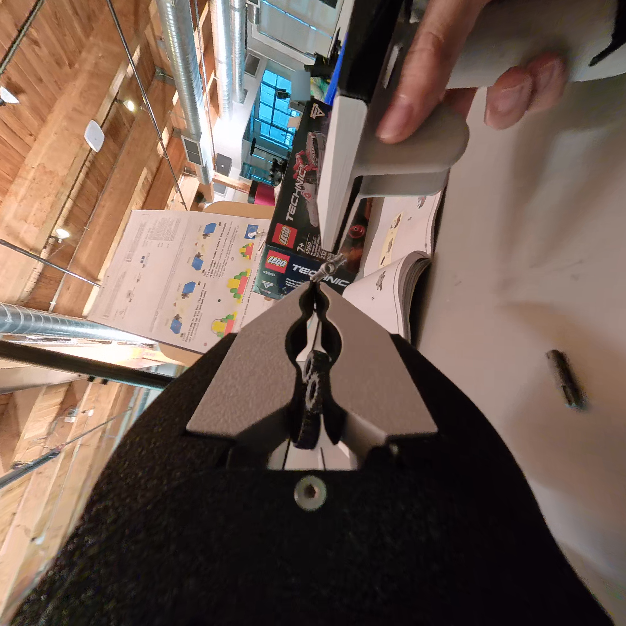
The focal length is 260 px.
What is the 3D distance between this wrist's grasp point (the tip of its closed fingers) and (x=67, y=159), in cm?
406.3

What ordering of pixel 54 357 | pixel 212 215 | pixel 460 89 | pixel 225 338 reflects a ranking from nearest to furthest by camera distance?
pixel 225 338 → pixel 460 89 → pixel 212 215 → pixel 54 357

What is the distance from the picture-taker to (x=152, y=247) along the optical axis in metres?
0.58

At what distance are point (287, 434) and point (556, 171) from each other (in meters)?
0.19

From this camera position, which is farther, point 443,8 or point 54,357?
point 54,357

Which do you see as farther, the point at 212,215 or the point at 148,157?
the point at 148,157

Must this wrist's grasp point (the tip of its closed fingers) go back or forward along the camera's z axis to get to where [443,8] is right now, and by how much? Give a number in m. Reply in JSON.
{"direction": "back", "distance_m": 0.057}

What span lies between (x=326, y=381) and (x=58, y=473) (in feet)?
24.64

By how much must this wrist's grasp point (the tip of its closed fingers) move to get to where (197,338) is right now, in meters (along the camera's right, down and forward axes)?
(-0.219, 0.063, 0.345)

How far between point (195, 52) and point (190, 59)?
154 millimetres

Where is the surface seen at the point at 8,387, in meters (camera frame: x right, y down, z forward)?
(-2.851, 0.698, 2.461)

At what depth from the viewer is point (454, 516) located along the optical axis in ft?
0.15

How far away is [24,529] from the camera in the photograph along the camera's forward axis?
421.5 cm

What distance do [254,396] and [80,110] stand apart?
442.5 centimetres

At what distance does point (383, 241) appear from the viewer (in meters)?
0.32

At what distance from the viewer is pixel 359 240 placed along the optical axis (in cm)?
39.8

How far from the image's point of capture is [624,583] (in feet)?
0.27

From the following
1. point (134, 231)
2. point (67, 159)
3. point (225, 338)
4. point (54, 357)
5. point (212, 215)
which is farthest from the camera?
point (67, 159)

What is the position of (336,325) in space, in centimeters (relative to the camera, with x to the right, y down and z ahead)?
(0.9, 0.5, 10.1)

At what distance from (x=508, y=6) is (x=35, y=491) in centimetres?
695.2

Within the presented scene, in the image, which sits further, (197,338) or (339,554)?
(197,338)

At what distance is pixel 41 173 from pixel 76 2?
185.3 centimetres

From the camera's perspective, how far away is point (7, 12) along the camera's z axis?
221.7 cm

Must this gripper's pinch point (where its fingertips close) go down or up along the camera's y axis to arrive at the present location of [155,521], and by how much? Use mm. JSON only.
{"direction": "down", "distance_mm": 51}

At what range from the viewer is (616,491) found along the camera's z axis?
89mm

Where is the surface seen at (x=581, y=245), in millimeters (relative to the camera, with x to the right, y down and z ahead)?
(121, -31, 119)

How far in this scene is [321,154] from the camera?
401mm
